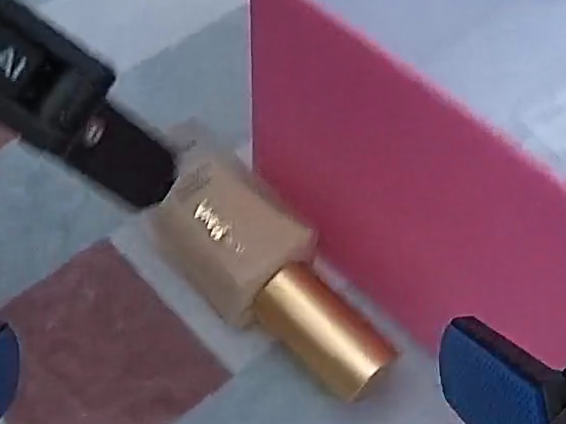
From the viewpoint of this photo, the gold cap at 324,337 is 23 cm away.
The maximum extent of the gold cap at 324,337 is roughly 5 cm.
